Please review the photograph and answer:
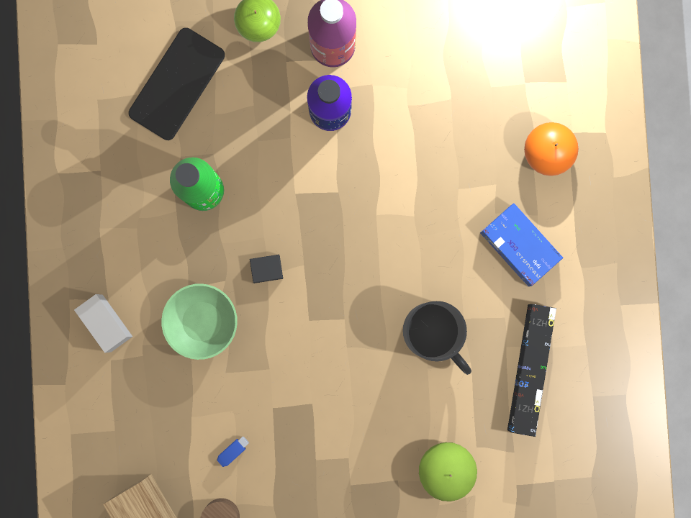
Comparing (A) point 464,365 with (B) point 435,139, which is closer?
(A) point 464,365

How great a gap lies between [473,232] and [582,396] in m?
0.285

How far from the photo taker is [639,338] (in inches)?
65.83

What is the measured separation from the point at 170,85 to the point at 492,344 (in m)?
0.601

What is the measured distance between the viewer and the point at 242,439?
164.7cm

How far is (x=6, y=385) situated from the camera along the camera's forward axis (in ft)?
6.683

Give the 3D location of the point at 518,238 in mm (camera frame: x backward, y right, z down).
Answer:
(-1644, 247, -29)

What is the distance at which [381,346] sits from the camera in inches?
65.77

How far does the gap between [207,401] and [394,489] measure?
0.297 metres

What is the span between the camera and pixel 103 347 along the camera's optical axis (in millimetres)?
1623

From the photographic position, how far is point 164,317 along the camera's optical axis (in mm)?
1641

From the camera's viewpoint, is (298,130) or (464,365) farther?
(298,130)

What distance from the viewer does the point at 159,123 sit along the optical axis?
1.680 meters

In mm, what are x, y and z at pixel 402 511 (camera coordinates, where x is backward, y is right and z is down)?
(-1657, 82, 362)

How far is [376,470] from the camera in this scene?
5.448 feet

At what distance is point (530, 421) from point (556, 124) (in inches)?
16.64
